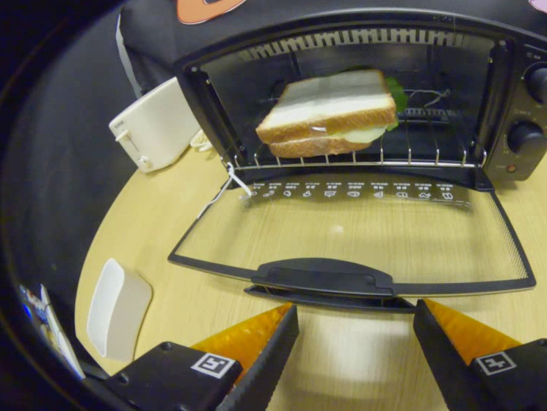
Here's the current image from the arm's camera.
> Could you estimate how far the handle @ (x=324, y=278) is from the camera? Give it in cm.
13.5
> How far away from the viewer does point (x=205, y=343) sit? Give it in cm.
9.6
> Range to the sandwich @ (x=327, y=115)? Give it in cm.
15.5
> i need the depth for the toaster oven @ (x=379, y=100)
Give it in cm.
14.6
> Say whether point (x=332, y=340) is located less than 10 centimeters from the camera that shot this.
no
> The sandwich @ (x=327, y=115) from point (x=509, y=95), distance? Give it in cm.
14.0
